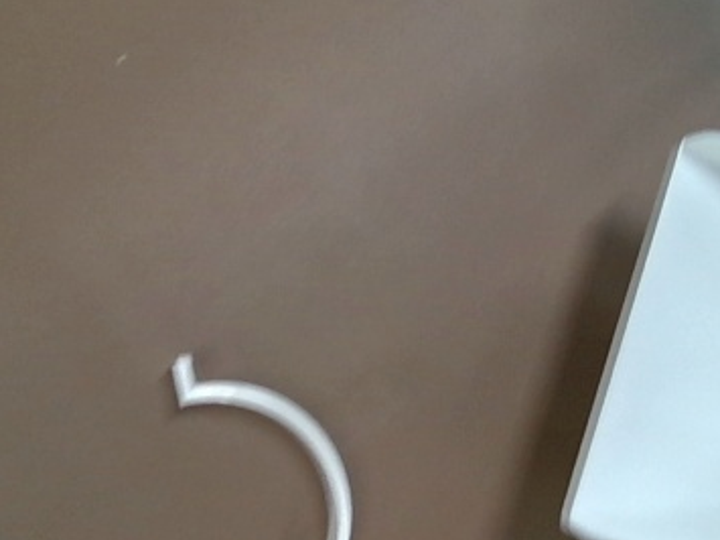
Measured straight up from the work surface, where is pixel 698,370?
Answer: ~4.6 cm
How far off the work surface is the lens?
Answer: ~48.7 cm
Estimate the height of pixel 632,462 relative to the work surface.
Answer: ~4.4 cm
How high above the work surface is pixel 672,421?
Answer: ~4.5 cm
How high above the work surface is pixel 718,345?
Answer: ~4.6 cm
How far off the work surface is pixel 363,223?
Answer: ~0.0 cm
